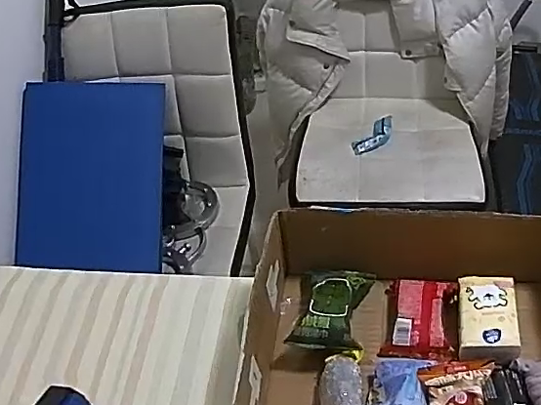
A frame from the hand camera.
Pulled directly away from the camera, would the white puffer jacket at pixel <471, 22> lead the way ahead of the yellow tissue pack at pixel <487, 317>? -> yes
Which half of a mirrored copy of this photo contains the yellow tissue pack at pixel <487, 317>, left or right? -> left
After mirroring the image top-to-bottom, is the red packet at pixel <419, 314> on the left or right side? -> right
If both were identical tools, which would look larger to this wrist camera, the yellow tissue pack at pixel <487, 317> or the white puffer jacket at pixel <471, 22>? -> the yellow tissue pack
